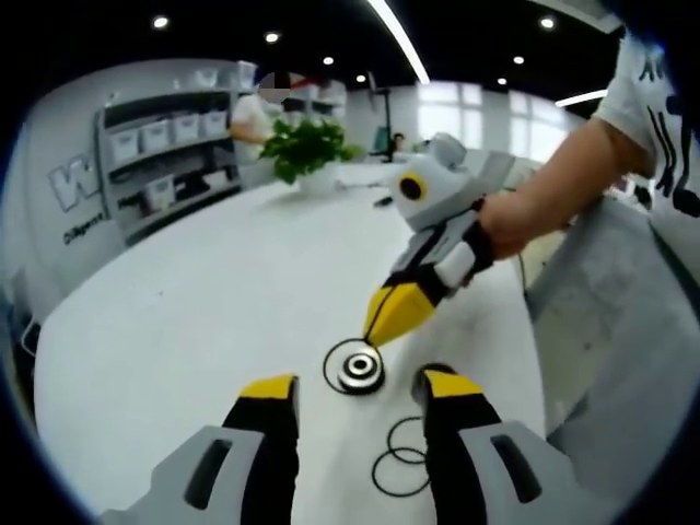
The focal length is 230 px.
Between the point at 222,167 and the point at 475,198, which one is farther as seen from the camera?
the point at 222,167

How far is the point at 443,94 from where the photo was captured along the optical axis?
11.249 ft

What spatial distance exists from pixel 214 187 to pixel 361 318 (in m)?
2.403

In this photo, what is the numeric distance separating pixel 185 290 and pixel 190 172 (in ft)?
7.826

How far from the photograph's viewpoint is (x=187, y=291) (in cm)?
33.1

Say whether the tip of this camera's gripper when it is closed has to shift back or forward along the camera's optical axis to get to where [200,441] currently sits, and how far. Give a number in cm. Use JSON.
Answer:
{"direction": "back", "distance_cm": 6.9}

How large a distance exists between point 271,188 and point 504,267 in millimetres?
1107

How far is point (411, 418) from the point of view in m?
0.159

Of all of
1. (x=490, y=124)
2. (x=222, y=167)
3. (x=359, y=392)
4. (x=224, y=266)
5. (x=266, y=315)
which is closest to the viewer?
(x=359, y=392)

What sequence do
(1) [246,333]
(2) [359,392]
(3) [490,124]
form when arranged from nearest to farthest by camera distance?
(2) [359,392] < (1) [246,333] < (3) [490,124]

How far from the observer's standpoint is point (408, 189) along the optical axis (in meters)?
0.201

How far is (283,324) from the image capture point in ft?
0.868

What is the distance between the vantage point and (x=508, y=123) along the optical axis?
319.4 cm

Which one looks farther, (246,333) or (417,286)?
(246,333)

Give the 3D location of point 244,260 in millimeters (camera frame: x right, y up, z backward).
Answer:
(-217, 16, -416)

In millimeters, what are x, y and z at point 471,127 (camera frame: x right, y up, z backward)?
(2254, 2765, -3521)

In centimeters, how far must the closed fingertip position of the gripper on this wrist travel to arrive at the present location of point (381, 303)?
6.4

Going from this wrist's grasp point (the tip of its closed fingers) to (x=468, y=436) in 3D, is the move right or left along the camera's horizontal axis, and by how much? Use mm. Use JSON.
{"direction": "right", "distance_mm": 31}

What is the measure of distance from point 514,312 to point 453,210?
0.175 m

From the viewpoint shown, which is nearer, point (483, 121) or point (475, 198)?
point (475, 198)

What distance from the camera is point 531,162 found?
3334 millimetres

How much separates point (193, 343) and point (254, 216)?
0.539 m

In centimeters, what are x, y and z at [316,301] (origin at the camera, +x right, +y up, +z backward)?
(-5.2, -4.2, -30.1)

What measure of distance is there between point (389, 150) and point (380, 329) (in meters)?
2.054

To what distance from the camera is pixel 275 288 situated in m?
0.330

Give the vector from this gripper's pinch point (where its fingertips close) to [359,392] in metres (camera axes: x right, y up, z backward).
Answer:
(-0.001, -0.046, -0.064)

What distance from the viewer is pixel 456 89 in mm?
3288
